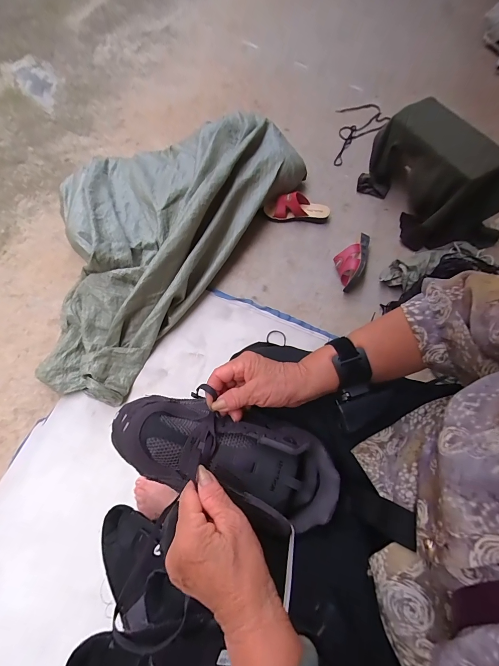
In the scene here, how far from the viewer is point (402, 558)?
28.1 centimetres

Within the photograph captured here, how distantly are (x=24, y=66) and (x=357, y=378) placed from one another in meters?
2.24

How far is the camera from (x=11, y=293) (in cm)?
94.9

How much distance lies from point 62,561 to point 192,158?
47.04 inches

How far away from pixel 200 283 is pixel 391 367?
68.1 centimetres

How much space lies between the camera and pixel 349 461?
38.5 cm

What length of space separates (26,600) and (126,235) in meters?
0.91

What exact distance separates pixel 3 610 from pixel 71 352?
571 mm

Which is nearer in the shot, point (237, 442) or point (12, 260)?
point (237, 442)

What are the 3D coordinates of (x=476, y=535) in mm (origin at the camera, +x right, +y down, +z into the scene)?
(148, 132, 194)

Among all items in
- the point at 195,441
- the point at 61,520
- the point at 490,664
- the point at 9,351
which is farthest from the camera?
the point at 9,351

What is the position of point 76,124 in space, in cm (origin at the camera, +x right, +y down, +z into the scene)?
(-78.5, -94.7, 135.0)

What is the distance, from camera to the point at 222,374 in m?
0.33

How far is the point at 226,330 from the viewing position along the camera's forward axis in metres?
0.91

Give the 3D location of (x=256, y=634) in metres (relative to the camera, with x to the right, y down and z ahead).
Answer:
(0.005, 0.207, 0.205)

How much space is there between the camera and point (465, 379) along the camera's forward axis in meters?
0.31

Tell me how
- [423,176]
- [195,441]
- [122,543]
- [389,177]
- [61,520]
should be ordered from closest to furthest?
[195,441]
[122,543]
[61,520]
[423,176]
[389,177]

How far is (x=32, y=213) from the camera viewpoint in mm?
1113

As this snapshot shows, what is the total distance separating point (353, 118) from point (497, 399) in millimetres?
1631

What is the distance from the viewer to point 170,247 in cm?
82.0

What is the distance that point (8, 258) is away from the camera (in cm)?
104.1

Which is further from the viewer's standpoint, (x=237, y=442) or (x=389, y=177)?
(x=389, y=177)
